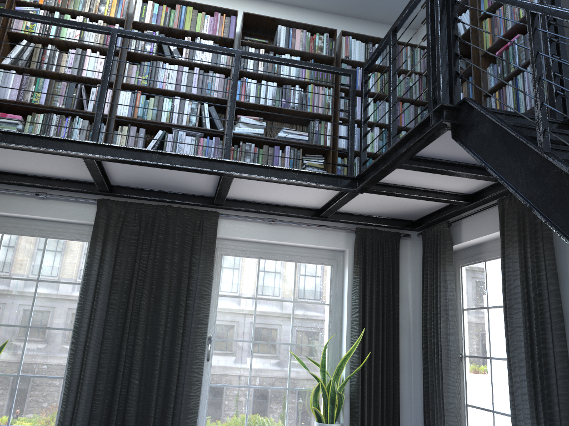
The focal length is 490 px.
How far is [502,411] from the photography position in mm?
3245

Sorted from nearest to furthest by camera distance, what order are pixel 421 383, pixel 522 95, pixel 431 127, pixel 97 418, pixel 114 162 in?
pixel 431 127 < pixel 522 95 < pixel 114 162 < pixel 97 418 < pixel 421 383

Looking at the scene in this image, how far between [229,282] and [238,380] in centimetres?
77

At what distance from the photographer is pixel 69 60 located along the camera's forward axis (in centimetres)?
388

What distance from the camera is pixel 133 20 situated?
4.06 meters

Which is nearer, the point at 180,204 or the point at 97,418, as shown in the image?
the point at 97,418

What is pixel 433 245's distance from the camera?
3907 mm

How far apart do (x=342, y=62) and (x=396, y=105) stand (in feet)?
5.36

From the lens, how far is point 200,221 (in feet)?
12.9

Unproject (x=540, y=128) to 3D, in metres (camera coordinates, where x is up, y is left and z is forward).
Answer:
(0.23, -0.90, 1.72)

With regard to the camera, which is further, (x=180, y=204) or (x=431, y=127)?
(x=180, y=204)

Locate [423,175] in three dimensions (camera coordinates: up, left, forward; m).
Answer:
(0.12, -0.90, 3.20)

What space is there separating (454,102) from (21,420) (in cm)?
357

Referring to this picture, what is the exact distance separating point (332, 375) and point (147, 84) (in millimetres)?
2800

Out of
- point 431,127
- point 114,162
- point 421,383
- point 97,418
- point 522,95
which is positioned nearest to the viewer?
point 431,127

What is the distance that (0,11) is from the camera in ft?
10.4

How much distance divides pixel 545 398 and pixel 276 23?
3.49m

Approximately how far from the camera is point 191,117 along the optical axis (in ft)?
12.9

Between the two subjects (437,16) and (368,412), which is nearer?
(437,16)

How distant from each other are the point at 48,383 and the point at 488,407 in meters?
3.14

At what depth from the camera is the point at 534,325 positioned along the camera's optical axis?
8.91ft

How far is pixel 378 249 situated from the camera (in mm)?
4164

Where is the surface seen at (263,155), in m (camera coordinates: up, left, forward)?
(0.31, 0.17, 4.00)
